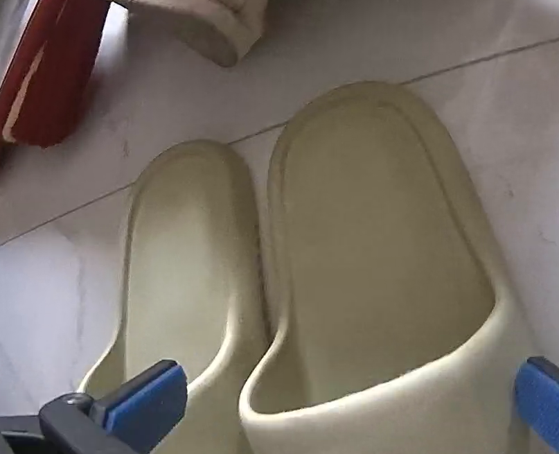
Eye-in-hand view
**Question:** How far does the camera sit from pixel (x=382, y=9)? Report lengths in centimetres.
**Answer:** Around 25.2 cm.

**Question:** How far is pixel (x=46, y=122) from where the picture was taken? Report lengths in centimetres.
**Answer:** Around 34.8 cm.

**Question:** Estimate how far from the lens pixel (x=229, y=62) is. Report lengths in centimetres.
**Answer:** Around 26.1 cm.

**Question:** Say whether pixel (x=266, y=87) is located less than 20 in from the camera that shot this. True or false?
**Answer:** True.

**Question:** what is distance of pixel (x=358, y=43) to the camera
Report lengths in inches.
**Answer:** Around 10.0 in.

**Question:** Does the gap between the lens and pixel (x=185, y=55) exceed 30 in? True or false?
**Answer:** False.

